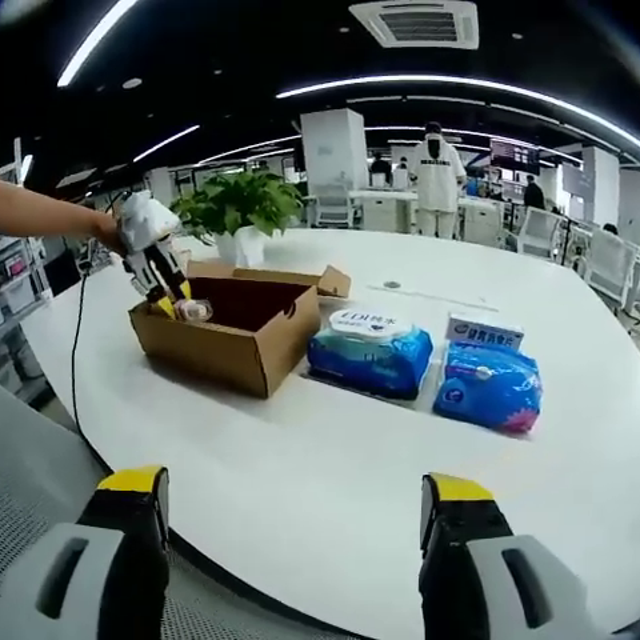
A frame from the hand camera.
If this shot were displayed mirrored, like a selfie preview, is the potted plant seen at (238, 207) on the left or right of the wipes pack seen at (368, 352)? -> right
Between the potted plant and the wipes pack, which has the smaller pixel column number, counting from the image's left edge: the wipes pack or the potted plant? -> the potted plant
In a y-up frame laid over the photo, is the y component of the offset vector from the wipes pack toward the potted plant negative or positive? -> positive
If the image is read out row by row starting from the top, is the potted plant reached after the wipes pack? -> no
